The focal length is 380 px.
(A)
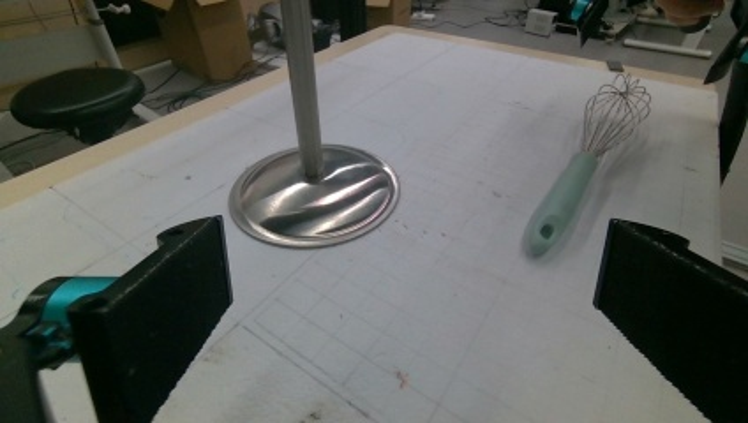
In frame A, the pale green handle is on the right.
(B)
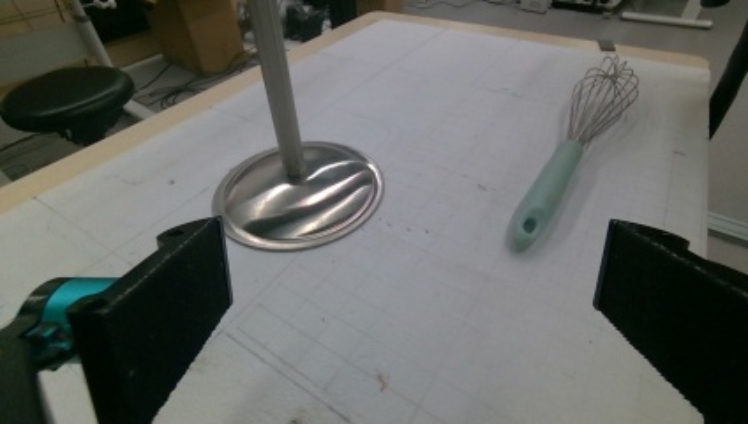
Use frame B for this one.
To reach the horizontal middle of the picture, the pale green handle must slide left.
